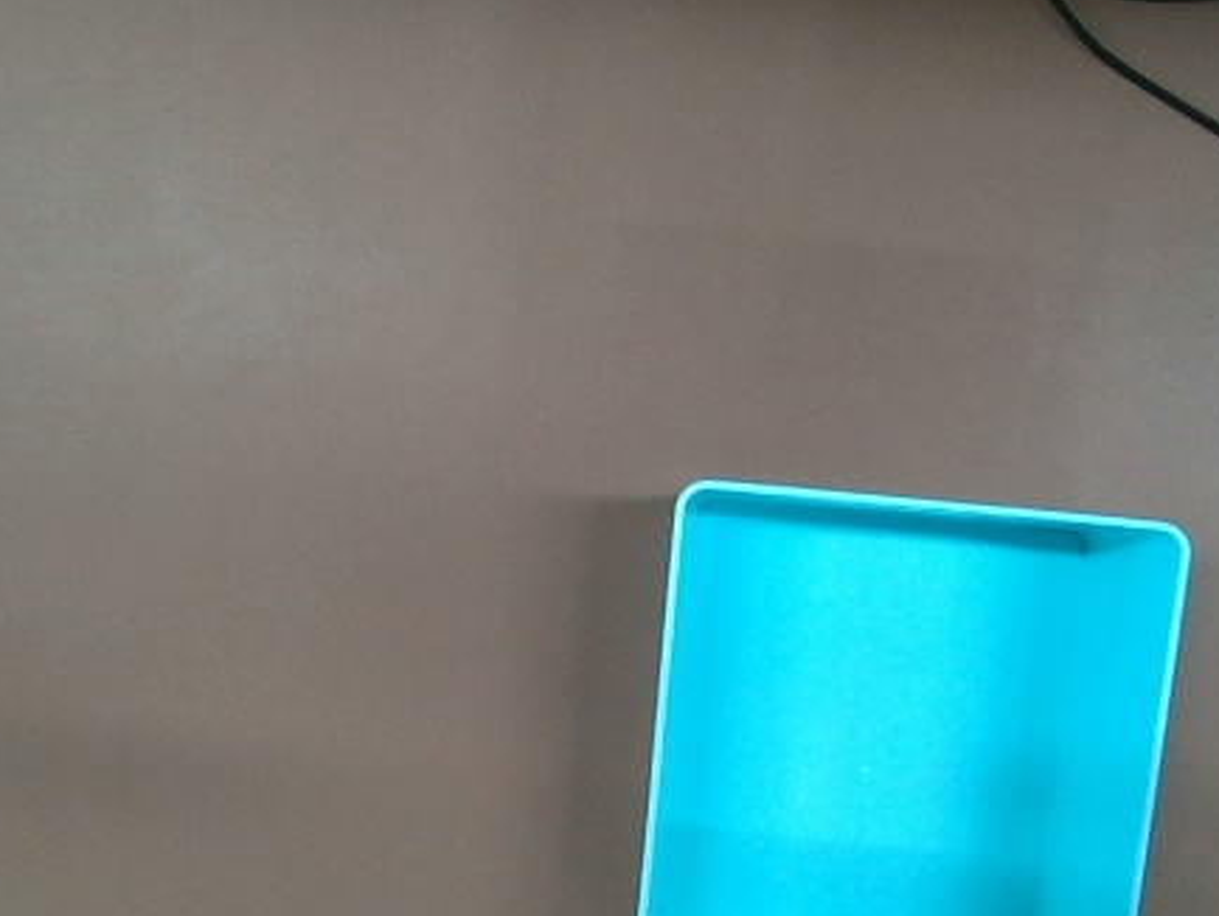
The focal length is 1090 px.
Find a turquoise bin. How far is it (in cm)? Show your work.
Pixel: (919, 689)
Opposite edges: (651, 796), (1146, 842)
Span in the image = √((1146 - 651)² + (842 - 796)²) = 497 px
Physical span ≈ 25.9 cm
Distance from the camera = focal length × physical span / span in the image = 1090 × 25.9 / 497 = 56.8 cm
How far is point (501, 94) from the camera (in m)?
0.584
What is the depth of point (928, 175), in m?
0.581
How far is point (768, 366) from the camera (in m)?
0.595
